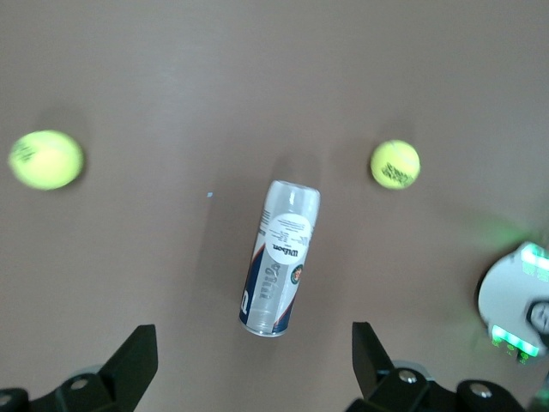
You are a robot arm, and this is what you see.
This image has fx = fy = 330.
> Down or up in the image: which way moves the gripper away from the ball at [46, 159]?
down
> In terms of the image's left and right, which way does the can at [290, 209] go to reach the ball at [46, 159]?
left
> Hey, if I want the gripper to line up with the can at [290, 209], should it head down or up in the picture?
up
